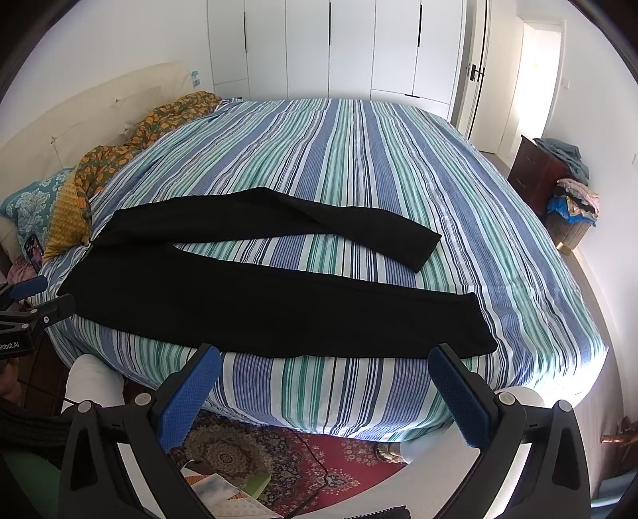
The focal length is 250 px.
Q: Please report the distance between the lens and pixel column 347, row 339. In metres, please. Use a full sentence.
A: The estimated depth of pixel column 347, row 339 from the camera is 0.321 m.
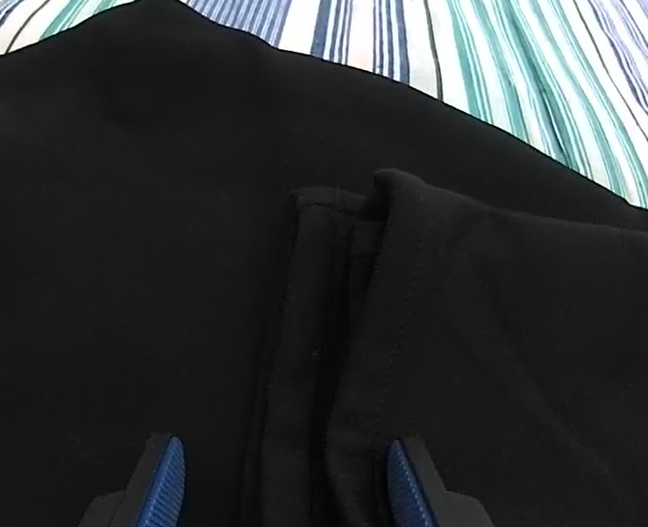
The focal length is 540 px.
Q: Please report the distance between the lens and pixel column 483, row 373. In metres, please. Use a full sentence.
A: The estimated depth of pixel column 483, row 373 from the camera is 0.134 m.
